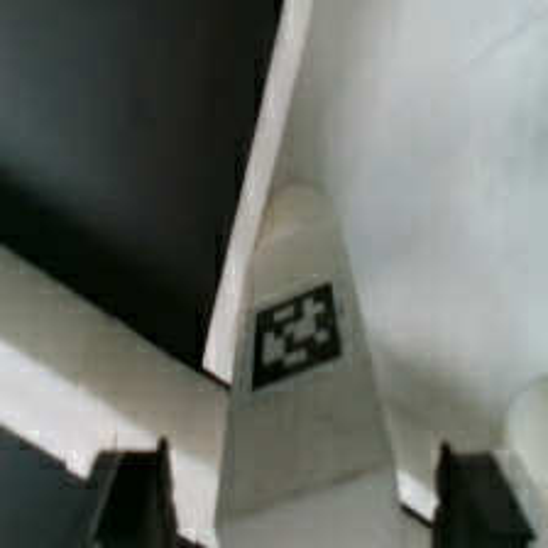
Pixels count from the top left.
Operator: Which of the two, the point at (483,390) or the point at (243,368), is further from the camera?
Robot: the point at (483,390)
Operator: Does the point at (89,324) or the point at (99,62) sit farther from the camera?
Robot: the point at (89,324)
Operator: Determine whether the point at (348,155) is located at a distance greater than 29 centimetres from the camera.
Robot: no
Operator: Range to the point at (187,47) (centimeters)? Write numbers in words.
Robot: fourteen centimetres
